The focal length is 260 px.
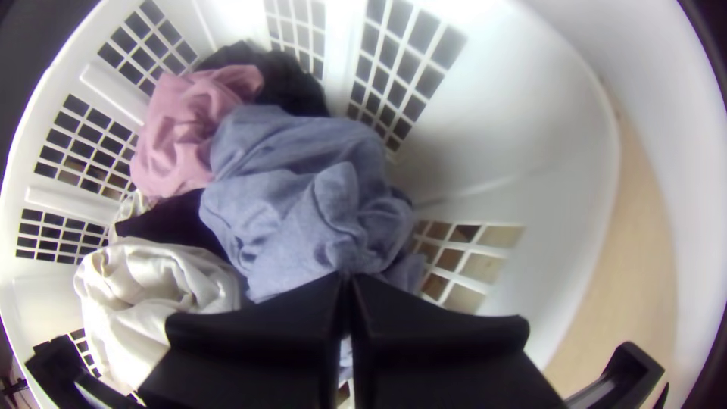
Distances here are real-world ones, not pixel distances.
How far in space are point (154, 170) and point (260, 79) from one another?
0.143 metres

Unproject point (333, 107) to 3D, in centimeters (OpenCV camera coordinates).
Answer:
(-1.4, -12.4, 30.2)

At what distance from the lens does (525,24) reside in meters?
0.089

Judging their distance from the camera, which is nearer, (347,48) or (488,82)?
(488,82)

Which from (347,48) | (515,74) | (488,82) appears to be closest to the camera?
(515,74)

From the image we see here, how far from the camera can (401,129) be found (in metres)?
0.254

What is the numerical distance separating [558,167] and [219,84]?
0.286 meters

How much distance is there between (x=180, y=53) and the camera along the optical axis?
0.224 meters

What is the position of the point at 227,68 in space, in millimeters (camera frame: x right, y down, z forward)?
(-127, -152, 231)

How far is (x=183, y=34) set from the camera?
0.682ft

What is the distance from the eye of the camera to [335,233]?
0.114 metres

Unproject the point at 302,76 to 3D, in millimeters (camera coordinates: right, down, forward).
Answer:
(-49, -153, 271)

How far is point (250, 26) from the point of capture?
0.771ft

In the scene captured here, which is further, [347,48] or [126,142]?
[126,142]

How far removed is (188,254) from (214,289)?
1.62 inches

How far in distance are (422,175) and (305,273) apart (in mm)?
192

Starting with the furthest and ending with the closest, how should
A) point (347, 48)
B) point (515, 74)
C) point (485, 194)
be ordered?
point (347, 48) → point (485, 194) → point (515, 74)

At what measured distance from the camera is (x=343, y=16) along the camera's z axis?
0.173 metres

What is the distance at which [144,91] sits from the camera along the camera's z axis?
21.7 cm

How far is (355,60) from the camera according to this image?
0.215m

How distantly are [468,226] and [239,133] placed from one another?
0.182m

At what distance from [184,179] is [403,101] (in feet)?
0.669

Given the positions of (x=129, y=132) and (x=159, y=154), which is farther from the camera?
(x=129, y=132)
